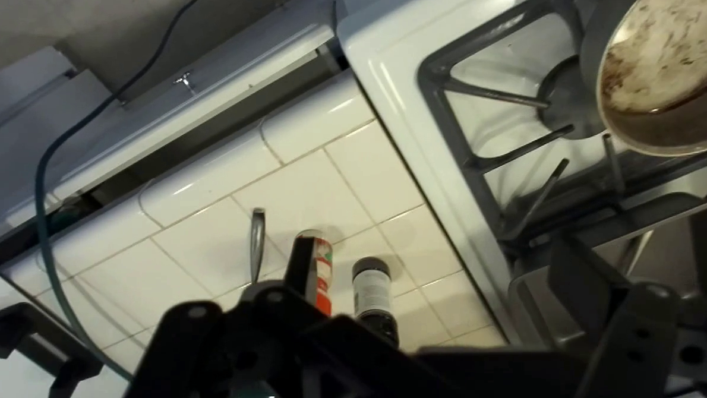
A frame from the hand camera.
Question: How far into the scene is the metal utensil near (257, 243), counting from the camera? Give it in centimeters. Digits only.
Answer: 47.4

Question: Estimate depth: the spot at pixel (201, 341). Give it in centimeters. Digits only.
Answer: 9.6

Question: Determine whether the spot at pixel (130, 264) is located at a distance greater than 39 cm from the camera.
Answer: yes

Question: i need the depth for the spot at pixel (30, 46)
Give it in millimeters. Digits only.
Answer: 1245

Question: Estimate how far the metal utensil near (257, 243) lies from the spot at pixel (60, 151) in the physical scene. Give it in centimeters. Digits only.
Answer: 31.3

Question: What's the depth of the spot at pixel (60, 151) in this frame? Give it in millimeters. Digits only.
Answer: 569

